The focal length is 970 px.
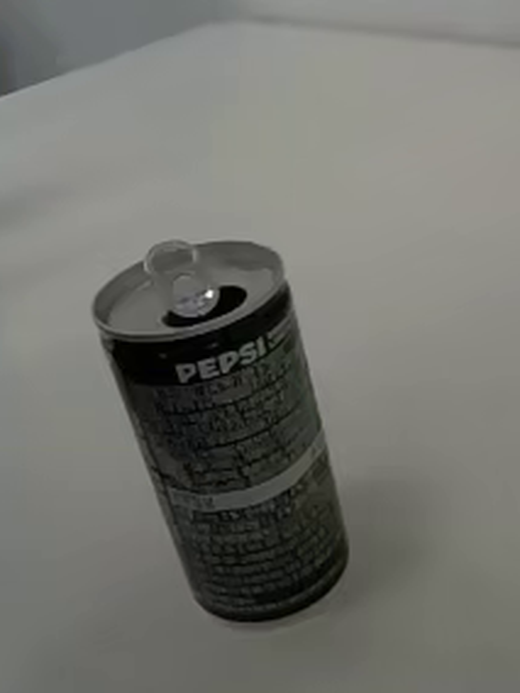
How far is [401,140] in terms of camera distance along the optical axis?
63.3 cm

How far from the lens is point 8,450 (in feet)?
1.327

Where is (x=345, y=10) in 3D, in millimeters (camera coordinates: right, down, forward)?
(81, -317, 911)

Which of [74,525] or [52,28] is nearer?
[74,525]

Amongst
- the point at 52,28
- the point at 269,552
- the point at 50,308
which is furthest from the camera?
the point at 52,28

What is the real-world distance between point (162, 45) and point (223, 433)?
2.920 feet

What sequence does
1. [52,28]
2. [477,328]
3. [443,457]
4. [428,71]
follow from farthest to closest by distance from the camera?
[52,28]
[428,71]
[477,328]
[443,457]

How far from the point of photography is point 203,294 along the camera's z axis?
9.97 inches

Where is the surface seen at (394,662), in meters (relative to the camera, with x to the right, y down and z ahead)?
(0.037, 0.088, 0.262)

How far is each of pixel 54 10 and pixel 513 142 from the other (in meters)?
1.026

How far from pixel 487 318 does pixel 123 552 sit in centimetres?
18.7

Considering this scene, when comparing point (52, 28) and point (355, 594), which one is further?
point (52, 28)

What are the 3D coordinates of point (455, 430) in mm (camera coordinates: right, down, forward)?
(71, 31, 348)

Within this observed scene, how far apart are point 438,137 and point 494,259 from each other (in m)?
0.190

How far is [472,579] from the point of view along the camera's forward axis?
28.2 cm

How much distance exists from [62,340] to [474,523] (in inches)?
9.96

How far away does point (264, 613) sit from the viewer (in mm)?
283

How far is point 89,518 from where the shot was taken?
0.351m

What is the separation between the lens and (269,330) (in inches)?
9.68

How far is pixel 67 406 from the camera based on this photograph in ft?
1.399

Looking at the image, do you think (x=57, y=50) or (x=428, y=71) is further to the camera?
(x=57, y=50)

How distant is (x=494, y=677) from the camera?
25.0cm
